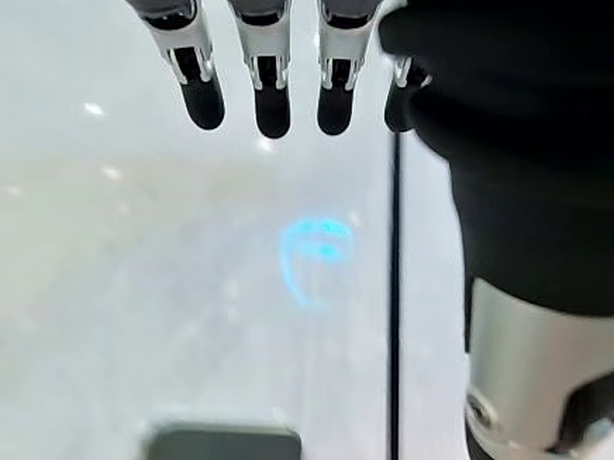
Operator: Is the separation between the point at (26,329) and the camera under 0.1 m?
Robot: Nope.
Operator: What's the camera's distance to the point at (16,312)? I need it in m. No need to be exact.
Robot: 0.17 m.
